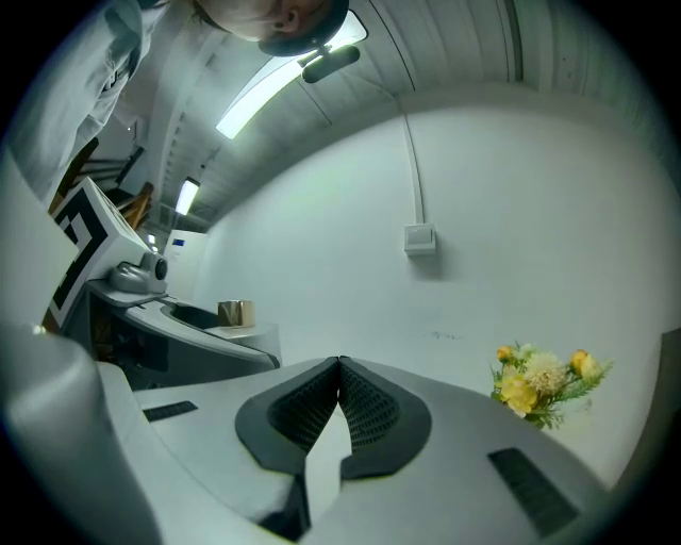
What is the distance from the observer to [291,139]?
1.246m

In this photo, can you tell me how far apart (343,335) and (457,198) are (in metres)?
0.585

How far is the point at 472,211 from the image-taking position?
15.75 inches

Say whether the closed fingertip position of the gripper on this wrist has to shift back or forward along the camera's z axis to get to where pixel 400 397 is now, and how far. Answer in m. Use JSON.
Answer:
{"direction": "back", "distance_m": 0.049}

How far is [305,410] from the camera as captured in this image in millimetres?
70

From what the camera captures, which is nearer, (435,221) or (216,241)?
(435,221)

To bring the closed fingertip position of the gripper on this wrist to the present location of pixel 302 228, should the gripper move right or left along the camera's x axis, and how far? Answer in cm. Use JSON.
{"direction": "left", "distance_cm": 19.4}

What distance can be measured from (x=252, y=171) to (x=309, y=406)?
2261 millimetres

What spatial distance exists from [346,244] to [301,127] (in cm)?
131.5

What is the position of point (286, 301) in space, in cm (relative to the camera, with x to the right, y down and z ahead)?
(-25.1, 14.1, 70.3)

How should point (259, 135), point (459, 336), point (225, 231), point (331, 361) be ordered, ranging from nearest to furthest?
point (331, 361)
point (459, 336)
point (259, 135)
point (225, 231)

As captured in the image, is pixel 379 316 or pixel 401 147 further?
pixel 401 147

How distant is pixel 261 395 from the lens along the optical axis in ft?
0.183

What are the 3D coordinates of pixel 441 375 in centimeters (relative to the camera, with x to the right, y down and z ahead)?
(24.8, 26.4, 32.9)

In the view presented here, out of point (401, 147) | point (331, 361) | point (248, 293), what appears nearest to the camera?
point (331, 361)

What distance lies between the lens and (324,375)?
88 millimetres

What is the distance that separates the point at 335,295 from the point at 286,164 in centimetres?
129.7

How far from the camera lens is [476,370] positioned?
0.947 feet

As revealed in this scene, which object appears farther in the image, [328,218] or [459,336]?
[328,218]

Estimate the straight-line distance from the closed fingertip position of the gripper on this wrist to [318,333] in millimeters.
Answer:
497

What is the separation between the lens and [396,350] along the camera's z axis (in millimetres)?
409

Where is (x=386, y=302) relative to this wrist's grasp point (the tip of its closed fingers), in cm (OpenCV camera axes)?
(13.9, 4.3, 36.0)

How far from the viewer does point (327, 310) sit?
22.55 inches

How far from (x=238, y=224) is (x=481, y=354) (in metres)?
1.860

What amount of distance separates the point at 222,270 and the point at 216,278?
0.566 ft

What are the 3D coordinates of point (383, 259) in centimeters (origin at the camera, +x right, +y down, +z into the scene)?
(13.4, -3.7, 51.5)

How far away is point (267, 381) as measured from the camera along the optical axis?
0.224 feet
